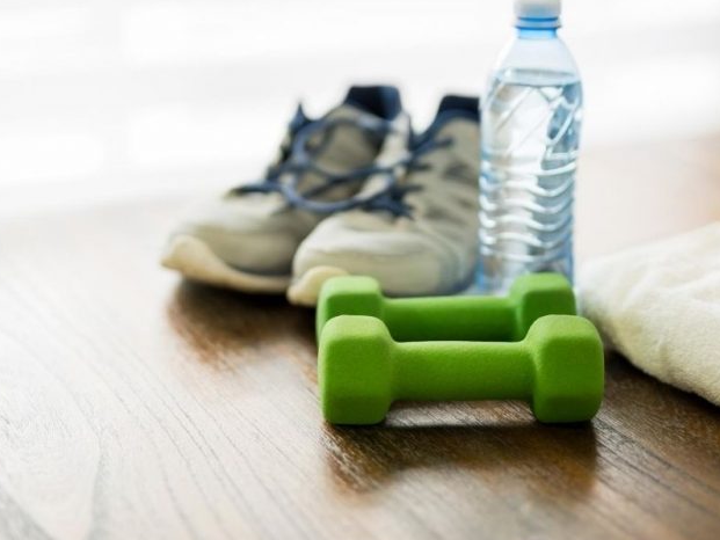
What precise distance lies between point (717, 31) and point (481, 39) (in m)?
0.55

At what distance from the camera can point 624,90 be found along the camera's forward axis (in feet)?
7.09

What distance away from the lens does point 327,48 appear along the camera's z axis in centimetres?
186

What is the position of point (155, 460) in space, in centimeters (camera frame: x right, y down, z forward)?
(-16, 15, 92)

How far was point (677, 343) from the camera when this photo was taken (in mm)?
1004

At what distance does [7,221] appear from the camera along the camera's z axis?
4.86ft

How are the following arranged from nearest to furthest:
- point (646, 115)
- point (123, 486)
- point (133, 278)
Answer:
point (123, 486), point (133, 278), point (646, 115)

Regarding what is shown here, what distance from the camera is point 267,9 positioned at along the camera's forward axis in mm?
1785

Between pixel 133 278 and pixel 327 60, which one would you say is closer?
pixel 133 278

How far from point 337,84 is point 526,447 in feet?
3.49

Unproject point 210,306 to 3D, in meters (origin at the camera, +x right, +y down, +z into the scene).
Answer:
(-0.15, 0.04, 1.23)

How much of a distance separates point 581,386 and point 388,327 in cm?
19

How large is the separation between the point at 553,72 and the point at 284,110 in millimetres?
747

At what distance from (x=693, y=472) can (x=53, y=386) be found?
54 centimetres

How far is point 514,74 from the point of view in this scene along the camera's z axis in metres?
1.19

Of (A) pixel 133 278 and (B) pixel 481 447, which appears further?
(A) pixel 133 278

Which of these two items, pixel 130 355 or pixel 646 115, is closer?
pixel 130 355

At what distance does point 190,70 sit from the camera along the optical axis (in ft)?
5.76

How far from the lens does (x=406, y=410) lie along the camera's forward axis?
100 centimetres

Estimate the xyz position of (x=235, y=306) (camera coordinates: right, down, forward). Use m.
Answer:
(-0.13, 0.04, 1.23)

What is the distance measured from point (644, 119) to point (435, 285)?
117 cm

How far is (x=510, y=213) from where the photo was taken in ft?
4.00

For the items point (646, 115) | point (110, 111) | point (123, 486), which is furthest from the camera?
point (646, 115)
